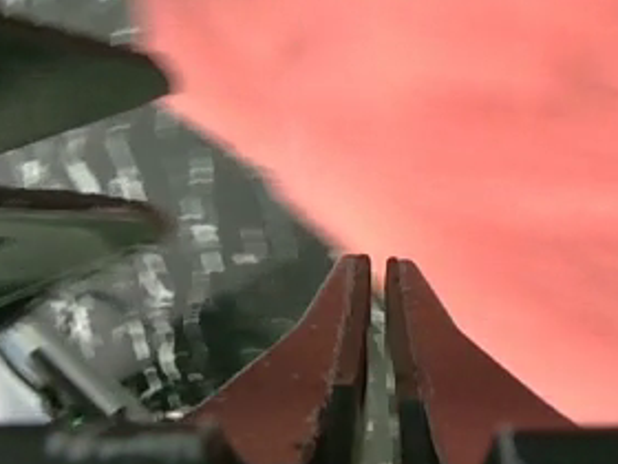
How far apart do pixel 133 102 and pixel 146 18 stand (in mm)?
71

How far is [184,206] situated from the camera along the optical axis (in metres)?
0.416

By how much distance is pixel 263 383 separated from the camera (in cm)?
9.2

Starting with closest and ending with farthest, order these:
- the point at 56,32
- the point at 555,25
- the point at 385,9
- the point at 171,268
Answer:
the point at 555,25
the point at 385,9
the point at 56,32
the point at 171,268

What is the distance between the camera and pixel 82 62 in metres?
0.245

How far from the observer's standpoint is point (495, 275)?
217mm

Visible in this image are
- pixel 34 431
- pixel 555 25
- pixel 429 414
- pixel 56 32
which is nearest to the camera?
pixel 34 431

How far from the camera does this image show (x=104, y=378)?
642mm

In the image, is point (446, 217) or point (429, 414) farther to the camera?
point (446, 217)

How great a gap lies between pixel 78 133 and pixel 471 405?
42.7 cm

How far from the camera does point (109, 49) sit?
0.246 metres

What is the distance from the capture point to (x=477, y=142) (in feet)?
0.670

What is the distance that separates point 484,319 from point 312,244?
4.88 inches

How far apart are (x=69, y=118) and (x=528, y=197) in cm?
14.1

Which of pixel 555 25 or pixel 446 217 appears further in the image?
pixel 446 217

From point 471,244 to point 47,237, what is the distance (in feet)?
0.342

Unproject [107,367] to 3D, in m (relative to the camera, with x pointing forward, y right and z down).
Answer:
(0.626, -0.139, 0.093)

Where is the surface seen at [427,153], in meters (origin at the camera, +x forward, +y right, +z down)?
(0.219, 0.030, -0.020)

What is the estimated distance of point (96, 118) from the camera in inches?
10.39

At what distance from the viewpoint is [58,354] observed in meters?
0.701

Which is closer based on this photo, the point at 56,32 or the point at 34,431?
the point at 34,431

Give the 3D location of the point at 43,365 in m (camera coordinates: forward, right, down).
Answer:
(0.727, -0.212, 0.106)

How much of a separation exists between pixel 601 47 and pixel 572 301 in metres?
0.064
